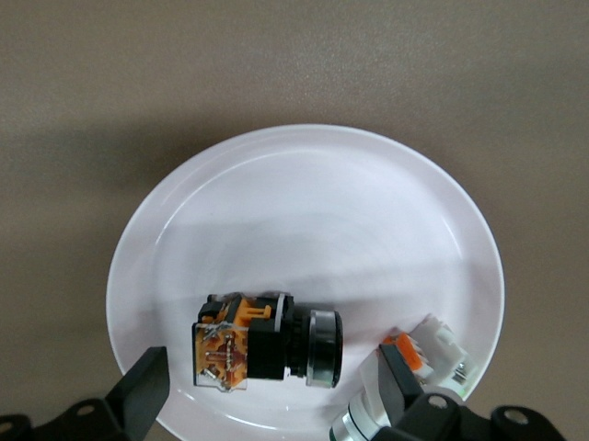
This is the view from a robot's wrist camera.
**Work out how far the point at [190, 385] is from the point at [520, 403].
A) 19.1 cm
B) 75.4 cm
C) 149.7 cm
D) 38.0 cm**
A) 19.1 cm

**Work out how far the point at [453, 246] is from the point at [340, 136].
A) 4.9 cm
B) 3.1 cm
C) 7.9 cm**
C) 7.9 cm

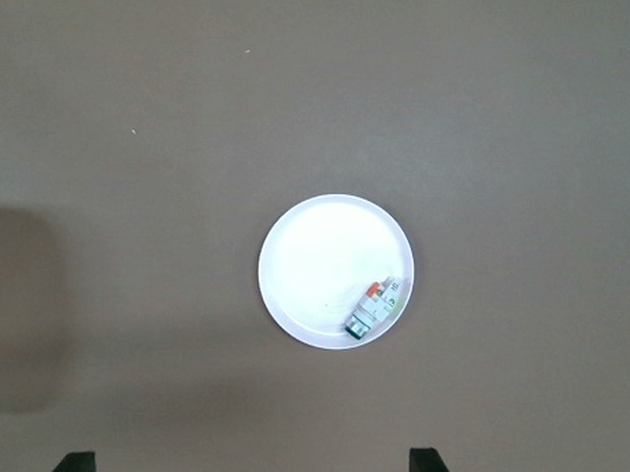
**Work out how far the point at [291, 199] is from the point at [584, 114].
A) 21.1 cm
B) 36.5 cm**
B) 36.5 cm

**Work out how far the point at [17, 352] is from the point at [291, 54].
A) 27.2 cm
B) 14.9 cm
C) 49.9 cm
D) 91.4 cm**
C) 49.9 cm

